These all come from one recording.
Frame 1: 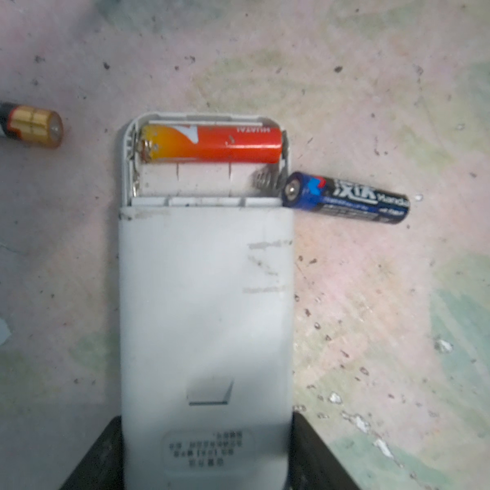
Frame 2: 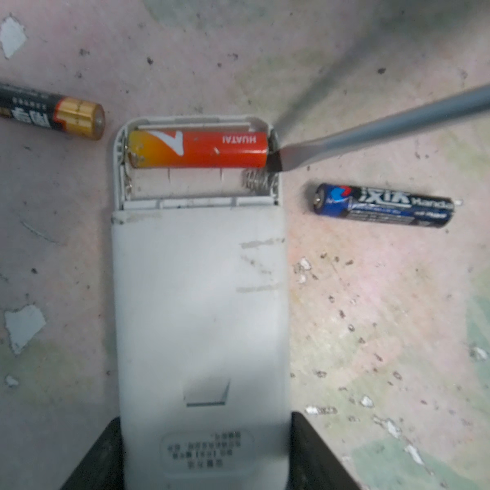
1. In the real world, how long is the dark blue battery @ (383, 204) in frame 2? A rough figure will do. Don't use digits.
forty-four millimetres
